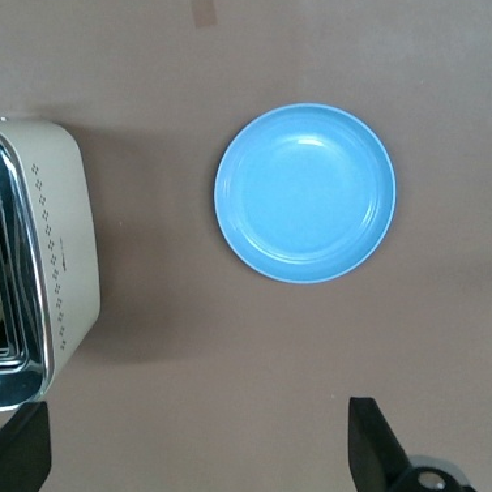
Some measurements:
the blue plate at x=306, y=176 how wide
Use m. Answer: 0.198 m
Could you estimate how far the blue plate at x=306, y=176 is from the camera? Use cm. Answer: 56.3 cm
